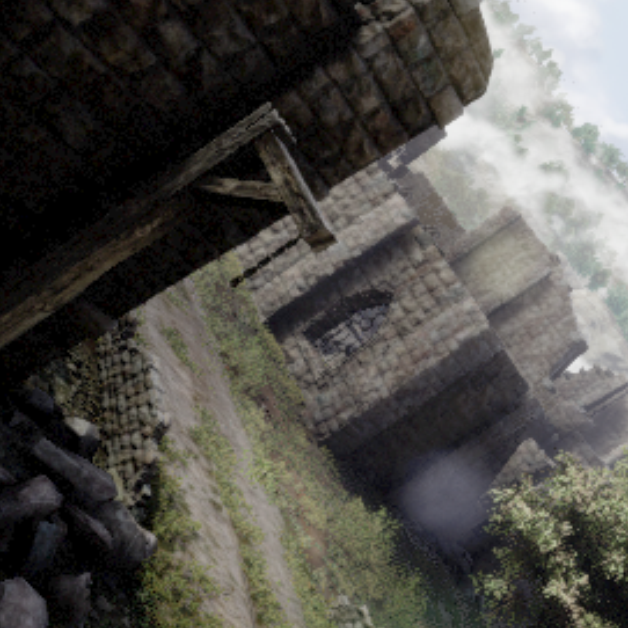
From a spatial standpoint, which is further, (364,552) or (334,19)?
(364,552)

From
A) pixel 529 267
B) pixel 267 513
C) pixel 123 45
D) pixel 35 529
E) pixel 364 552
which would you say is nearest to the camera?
pixel 123 45

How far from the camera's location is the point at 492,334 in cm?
2006

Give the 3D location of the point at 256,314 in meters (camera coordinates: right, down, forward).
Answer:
(-1.57, 0.06, 24.30)

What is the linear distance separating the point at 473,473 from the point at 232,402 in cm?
1233

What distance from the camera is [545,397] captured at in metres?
39.5

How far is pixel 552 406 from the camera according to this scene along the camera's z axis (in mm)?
39011

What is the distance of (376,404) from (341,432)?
1.27 metres

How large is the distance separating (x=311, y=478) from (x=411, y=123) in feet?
38.6

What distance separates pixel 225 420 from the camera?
51.9 feet

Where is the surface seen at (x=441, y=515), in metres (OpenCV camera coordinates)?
(4.96, 7.75, 27.65)

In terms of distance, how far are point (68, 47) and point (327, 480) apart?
46.1ft

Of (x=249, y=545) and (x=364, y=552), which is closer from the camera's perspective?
(x=249, y=545)

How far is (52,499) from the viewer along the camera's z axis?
8.69 m

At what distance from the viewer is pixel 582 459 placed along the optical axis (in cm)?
3669

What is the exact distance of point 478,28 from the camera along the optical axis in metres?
7.91

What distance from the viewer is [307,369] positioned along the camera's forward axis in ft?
74.6

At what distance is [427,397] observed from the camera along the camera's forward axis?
21063 millimetres

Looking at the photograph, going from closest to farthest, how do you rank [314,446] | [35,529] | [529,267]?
[35,529] → [314,446] → [529,267]

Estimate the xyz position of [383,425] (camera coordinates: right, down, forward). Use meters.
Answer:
(2.11, 3.22, 21.26)

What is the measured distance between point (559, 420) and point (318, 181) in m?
33.0

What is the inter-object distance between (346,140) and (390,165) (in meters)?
44.9

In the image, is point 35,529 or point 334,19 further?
point 35,529
